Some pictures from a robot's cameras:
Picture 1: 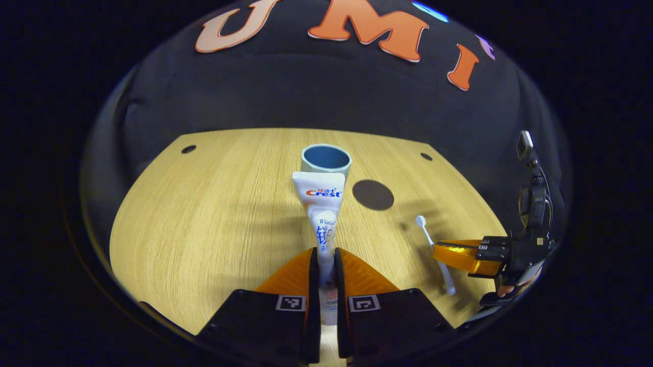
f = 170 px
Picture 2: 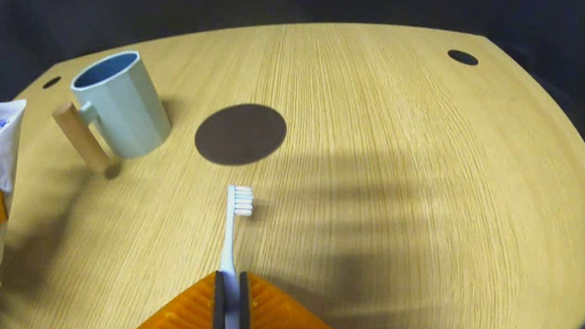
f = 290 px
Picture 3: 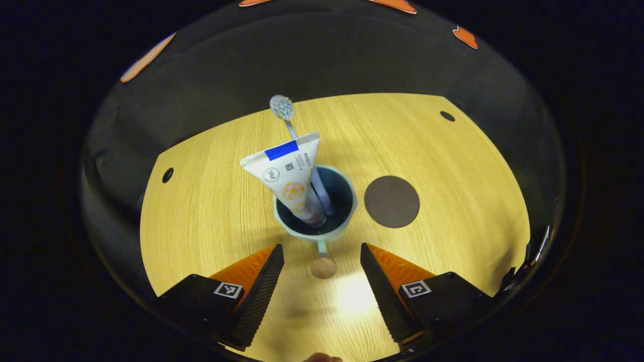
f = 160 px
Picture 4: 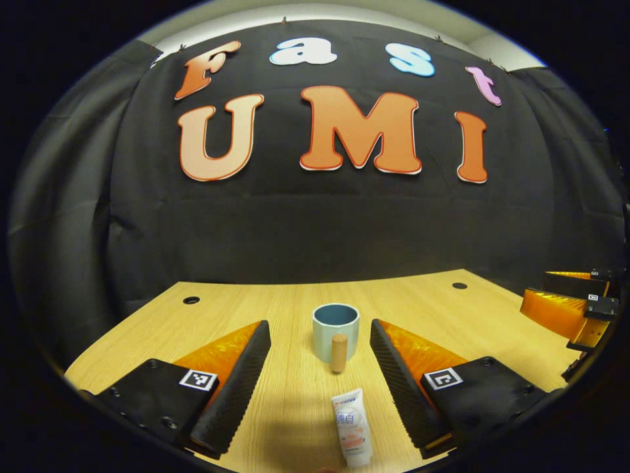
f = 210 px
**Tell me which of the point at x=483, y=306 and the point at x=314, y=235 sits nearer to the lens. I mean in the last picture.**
the point at x=483, y=306

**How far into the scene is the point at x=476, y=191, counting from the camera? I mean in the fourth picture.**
57.9 cm

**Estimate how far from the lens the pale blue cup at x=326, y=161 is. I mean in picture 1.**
28.3 cm

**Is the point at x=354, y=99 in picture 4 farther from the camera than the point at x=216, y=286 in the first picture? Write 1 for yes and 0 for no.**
1

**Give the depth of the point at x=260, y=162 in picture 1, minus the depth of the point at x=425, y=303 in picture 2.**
21.3 cm

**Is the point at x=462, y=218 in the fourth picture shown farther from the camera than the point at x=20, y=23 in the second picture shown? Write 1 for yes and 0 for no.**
1

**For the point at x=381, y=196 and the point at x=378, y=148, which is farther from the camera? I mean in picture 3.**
the point at x=378, y=148

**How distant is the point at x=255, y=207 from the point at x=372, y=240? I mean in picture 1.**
20.4 cm

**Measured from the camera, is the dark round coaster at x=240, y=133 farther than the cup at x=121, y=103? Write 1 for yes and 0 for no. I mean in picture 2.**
1

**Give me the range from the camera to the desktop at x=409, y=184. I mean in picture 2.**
21.4 cm

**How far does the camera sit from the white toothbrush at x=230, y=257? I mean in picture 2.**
14.9 cm

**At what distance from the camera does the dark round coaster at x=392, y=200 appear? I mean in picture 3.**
27.7 cm

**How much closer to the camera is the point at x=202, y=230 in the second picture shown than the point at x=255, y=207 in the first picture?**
6.8 cm

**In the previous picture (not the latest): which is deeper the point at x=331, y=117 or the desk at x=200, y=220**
the point at x=331, y=117

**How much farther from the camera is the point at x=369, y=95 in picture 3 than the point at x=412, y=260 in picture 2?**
28.6 cm

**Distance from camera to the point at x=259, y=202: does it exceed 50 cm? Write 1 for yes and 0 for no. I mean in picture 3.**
0

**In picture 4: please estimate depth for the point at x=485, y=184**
57.3 cm

